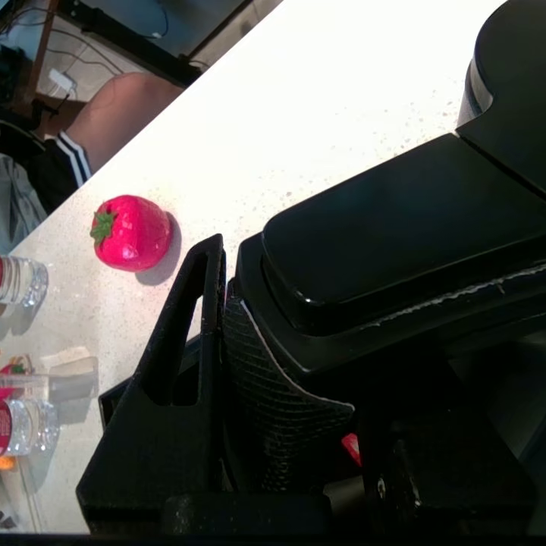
Operator: Suppose the right side of the image were blacked out. Would the strawberry toy be hidden?
Robot: No
Operator: In a per-half count of items, which half's total, left or right, does the strawberry toy not add to?
Robot: Right
